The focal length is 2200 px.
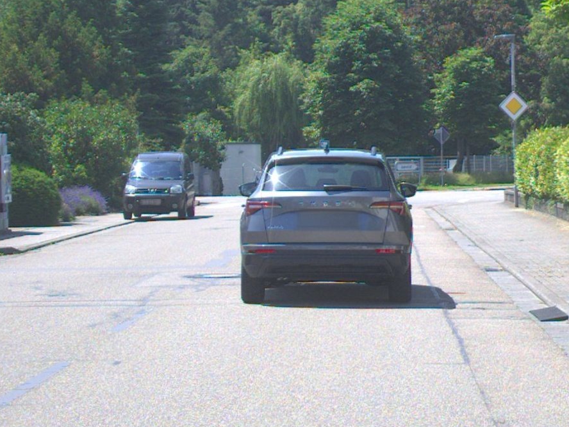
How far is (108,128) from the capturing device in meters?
66.7

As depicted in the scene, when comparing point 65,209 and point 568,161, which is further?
point 65,209

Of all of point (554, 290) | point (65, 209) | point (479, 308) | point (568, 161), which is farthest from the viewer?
point (65, 209)

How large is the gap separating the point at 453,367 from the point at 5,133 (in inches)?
1532

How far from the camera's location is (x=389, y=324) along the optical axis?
1957 cm

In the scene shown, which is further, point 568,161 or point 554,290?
point 568,161

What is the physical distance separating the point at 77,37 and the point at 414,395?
6551 centimetres

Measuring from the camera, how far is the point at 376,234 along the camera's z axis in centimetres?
2178

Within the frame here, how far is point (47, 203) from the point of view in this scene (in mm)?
52342

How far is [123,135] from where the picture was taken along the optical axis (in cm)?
6595

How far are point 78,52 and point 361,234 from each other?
187 feet

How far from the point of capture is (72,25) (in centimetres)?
7866

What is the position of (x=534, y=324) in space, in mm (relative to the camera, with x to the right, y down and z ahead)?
(2226, 986, 19488)

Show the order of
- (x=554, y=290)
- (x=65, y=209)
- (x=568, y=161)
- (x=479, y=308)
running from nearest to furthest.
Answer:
(x=479, y=308)
(x=554, y=290)
(x=568, y=161)
(x=65, y=209)

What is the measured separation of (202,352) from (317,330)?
7.19 ft

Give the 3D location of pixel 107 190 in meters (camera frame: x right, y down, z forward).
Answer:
(-5.04, -0.64, 62.97)

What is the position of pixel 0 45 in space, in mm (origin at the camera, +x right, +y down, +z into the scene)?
(-10191, -6020, 79369)

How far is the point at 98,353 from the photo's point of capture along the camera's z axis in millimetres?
16670

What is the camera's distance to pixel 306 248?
21692mm

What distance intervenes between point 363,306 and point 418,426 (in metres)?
9.68

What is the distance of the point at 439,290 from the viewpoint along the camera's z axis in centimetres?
2468

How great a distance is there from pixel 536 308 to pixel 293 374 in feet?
23.8

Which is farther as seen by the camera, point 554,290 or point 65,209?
point 65,209
